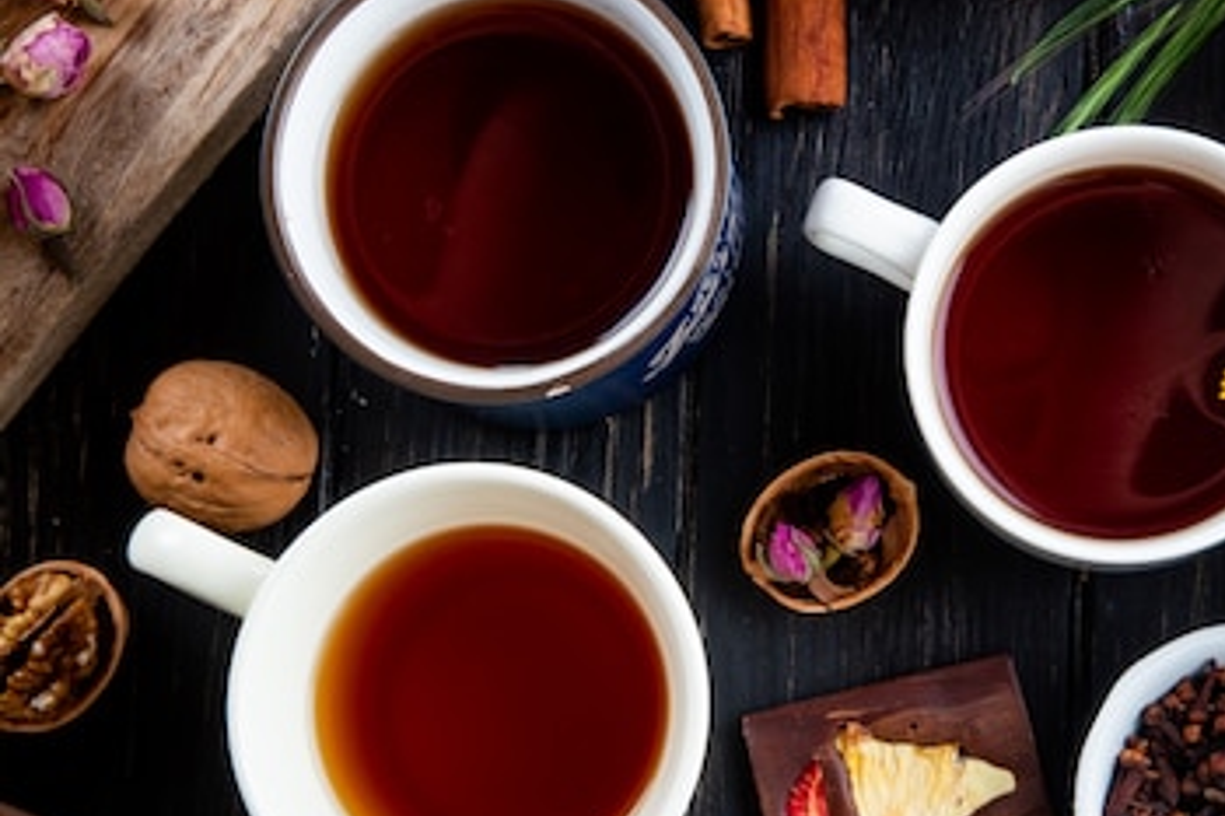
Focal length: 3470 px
The camera sees the cup of tea at (509, 159) at a depth of 694 mm.
Relative to the camera, the walnut at (222, 446) sits at a depth of 700 mm.
As the crow flies, the cup of tea at (509, 159) to the walnut at (222, 446) is 82 mm.
